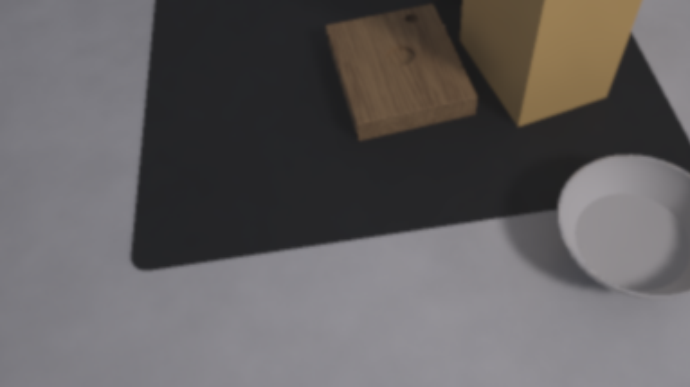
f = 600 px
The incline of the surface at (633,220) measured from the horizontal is 0 deg.
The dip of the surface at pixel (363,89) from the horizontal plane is 0 deg.
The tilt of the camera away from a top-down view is 35 deg.
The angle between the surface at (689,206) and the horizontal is 55 deg.
